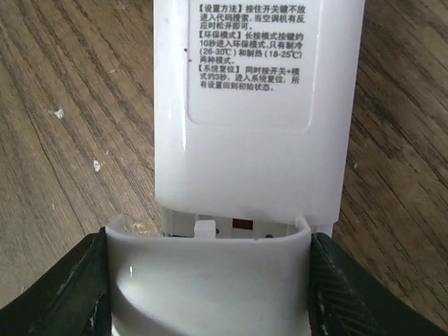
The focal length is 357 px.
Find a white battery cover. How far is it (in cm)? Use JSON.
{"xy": [212, 259], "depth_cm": 8.2}
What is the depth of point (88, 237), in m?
0.087
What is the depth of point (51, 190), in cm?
16.2
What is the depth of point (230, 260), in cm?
8.1
